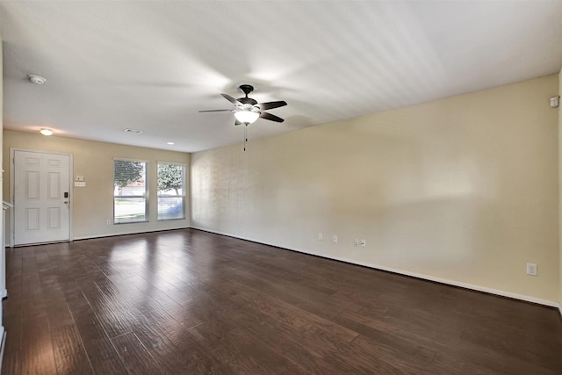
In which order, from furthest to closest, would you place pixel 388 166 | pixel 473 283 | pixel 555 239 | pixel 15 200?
pixel 15 200
pixel 388 166
pixel 473 283
pixel 555 239

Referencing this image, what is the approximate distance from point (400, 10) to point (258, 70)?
132 centimetres

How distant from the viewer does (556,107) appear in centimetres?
252

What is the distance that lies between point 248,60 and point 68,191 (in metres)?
5.75

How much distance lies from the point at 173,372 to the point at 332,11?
2.66 metres

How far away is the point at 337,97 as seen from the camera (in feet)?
10.6

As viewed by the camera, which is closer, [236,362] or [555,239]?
[236,362]

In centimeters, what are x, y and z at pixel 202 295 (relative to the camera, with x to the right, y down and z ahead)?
(-89, 122, 279)

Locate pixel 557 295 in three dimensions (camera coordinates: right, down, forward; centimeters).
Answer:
(280, 109, 250)

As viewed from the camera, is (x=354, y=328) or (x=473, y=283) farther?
(x=473, y=283)

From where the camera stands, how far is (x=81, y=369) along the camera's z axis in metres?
1.64

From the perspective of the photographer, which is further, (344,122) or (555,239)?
(344,122)

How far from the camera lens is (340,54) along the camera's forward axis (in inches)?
86.8

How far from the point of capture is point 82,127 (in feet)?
15.3

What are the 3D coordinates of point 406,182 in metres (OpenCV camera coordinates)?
(1.78, -0.08, 3.51)

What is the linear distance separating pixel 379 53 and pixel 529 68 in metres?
1.56

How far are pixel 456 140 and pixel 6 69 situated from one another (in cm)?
496

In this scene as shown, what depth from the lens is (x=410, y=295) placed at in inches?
112

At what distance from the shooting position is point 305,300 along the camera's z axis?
2.70 metres

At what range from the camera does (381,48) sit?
2.12m

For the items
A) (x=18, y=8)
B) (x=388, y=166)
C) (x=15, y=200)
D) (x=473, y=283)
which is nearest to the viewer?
(x=18, y=8)

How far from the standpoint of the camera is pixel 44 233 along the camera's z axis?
5309 mm

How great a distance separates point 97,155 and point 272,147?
4.32 m
